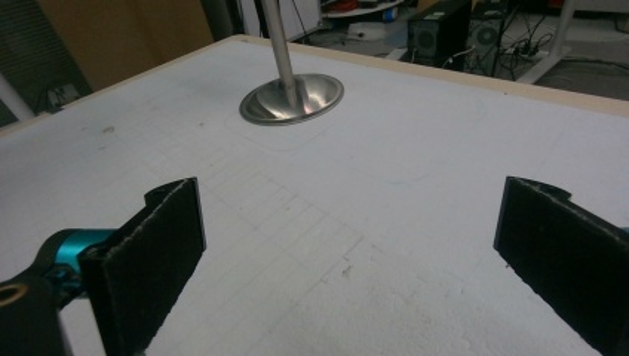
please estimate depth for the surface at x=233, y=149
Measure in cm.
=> 37.3
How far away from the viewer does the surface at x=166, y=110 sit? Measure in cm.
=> 49.1
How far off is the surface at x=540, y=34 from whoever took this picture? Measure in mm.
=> 1931
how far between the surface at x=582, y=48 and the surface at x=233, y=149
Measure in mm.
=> 2241
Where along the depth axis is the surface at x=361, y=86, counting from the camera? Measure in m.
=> 0.442
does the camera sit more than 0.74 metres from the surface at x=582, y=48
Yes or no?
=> Yes.
